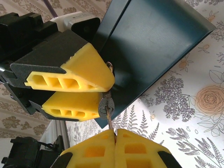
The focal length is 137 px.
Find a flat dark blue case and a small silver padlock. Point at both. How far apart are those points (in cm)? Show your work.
Flat dark blue case: at (157, 45), depth: about 10.5 cm
Small silver padlock: at (106, 105), depth: about 10.7 cm
Difference across the image: about 6.1 cm
Depth difference = 10.7 - 10.5 = 0.2 cm
Distance = sqrt(difference across the image^2 + depth difference^2) = sqrt(6.1^2 + 0.2^2) = 6.1 cm
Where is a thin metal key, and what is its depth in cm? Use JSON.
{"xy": [109, 119], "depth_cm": 10.5}
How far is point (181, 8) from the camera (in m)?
0.09
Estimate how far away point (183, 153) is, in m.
0.18
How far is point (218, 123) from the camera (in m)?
0.16
